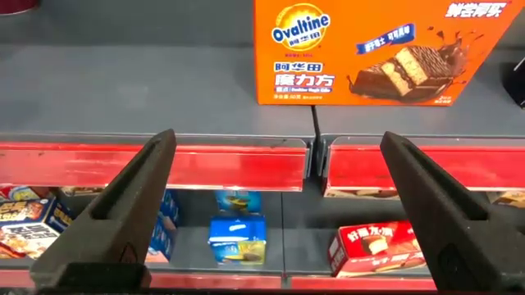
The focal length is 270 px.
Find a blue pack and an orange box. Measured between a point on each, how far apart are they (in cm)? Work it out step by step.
Blue pack: pixel (238, 233), depth ~ 47.5 cm
Orange box: pixel (349, 52), depth ~ 20.2 cm
Offset across the image ~ 24.7 cm
Depth offset = 47.5 - 20.2 = 27.3 cm
Distance = sqrt(offset across the image**2 + depth offset**2) = sqrt(24.7**2 + 27.3**2) = 36.8 cm
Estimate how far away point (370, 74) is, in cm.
21.6
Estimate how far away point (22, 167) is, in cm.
22.9
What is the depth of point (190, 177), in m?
0.234
